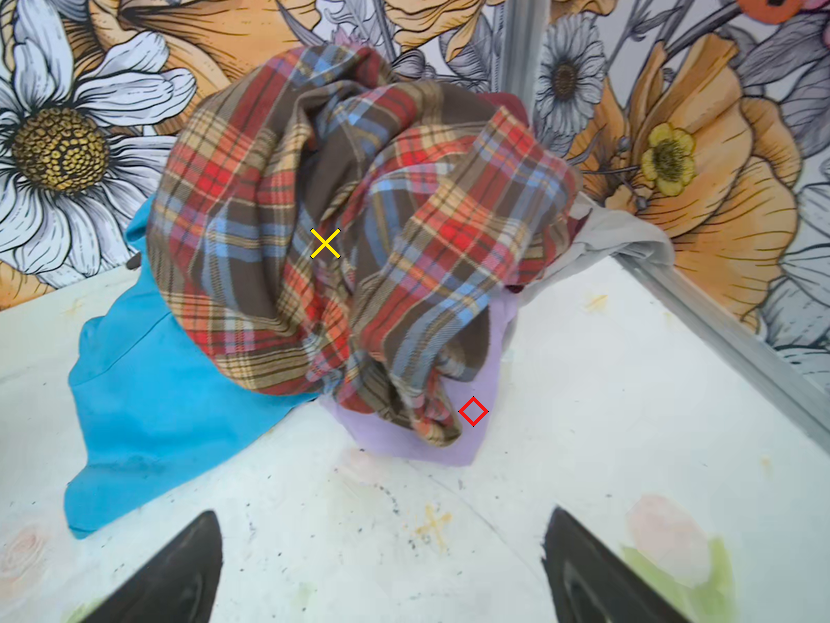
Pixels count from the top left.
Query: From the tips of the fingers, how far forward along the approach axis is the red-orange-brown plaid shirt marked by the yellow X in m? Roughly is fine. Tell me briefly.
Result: The red-orange-brown plaid shirt marked by the yellow X: 0.16 m.
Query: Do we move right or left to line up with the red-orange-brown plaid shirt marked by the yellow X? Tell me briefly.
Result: Hmm, left.
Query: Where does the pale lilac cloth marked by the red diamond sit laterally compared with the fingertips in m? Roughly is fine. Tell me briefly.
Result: It comes to 0.07 m right.
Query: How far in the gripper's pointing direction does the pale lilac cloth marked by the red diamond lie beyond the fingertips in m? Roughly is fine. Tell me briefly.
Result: Still 0.13 m.
